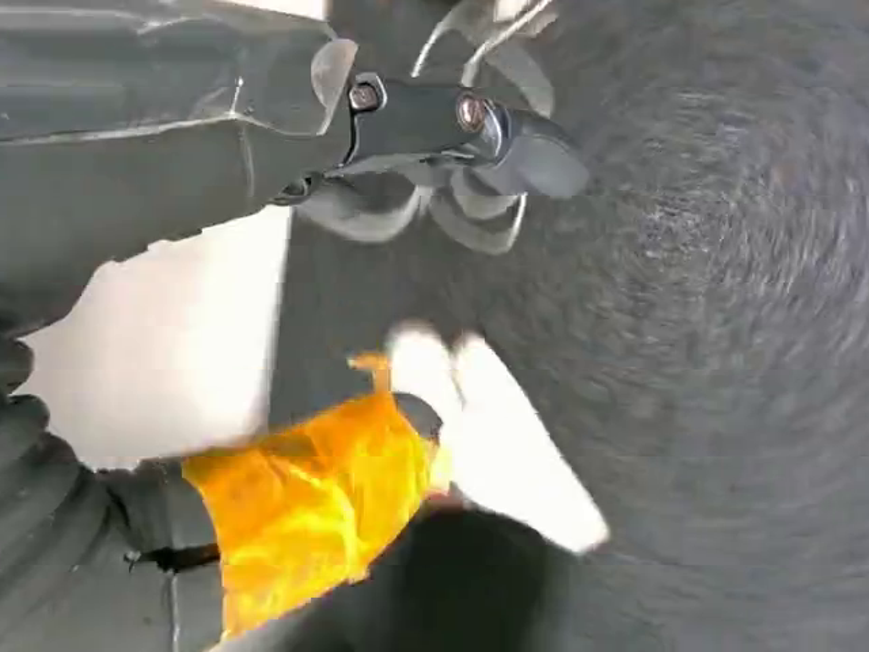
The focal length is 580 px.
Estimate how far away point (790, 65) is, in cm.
54.8
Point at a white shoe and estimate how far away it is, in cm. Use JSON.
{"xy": [512, 474], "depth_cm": 65.5}
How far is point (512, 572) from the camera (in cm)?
56.3
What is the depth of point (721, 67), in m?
0.59
